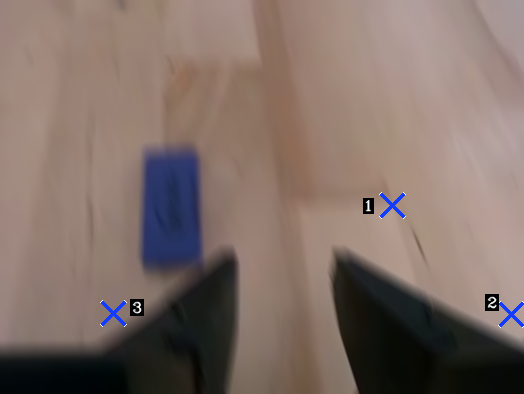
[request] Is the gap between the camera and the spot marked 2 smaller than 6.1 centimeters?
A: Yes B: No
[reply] B: No
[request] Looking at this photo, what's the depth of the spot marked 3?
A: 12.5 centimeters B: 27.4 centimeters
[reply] A: 12.5 centimeters
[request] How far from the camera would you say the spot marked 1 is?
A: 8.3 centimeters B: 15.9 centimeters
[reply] B: 15.9 centimeters
